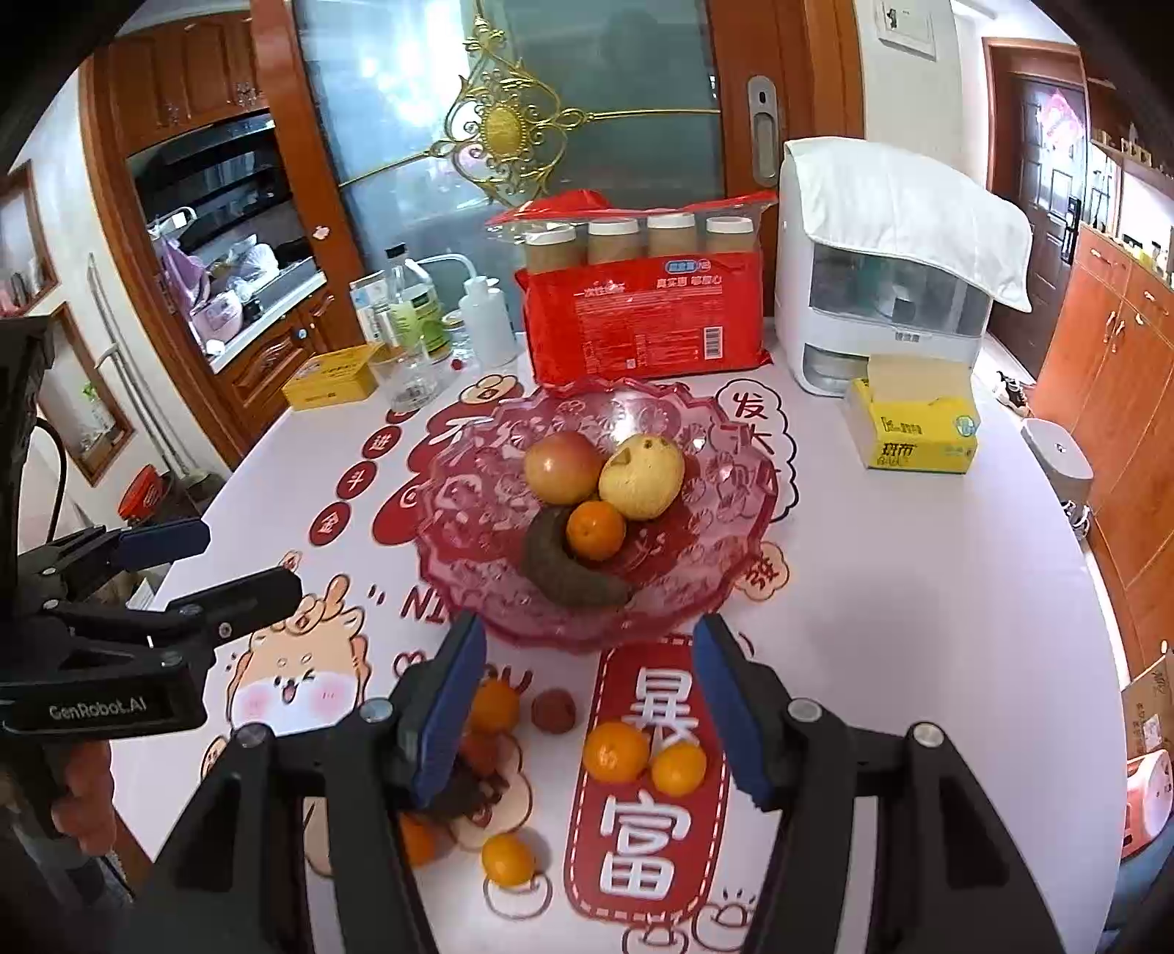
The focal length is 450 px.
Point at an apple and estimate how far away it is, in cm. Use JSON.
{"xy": [563, 467], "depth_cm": 35.8}
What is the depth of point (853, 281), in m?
0.353
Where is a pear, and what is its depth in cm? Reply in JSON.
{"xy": [642, 475], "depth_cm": 33.8}
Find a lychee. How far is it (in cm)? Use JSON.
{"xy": [551, 710], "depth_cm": 26.3}
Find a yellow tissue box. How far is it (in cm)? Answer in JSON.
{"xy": [916, 425], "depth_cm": 34.6}
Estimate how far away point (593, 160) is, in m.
0.480
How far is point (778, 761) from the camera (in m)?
0.066
